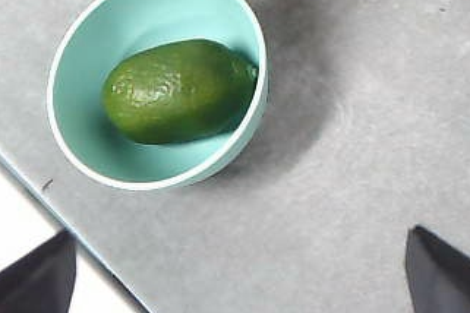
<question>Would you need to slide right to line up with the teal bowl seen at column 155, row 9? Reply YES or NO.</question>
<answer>NO</answer>
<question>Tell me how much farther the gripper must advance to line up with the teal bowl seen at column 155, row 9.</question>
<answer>265 millimeters</answer>
